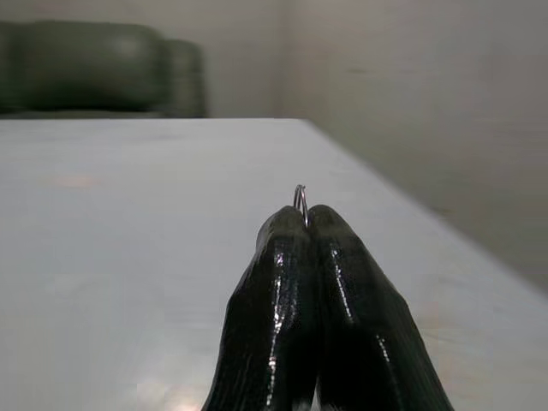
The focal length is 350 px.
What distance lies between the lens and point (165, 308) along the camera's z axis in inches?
8.23

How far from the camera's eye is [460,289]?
24.0cm

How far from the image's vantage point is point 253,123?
2.532 ft

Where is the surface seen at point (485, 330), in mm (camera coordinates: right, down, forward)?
(127, 78, 205)

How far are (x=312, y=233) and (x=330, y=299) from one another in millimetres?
20

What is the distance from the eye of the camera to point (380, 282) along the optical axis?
0.065 meters

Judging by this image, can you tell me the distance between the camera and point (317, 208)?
0.322ft

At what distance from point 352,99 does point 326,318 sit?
844 millimetres

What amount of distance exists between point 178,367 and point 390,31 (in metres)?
0.807

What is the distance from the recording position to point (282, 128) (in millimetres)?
761

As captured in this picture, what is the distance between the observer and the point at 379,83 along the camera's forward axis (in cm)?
77.0

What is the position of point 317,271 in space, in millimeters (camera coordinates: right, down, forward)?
(9, 14, 69)

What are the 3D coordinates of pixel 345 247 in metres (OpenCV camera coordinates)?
(0.015, 0.010, 0.071)

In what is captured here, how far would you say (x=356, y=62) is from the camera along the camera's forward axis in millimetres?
823

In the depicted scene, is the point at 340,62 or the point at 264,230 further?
the point at 340,62

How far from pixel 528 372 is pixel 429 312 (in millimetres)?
54

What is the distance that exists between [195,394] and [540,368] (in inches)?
7.06

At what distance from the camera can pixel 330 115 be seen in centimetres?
97.0

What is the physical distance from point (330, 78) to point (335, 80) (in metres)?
0.039

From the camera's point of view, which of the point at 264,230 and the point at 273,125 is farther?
the point at 273,125
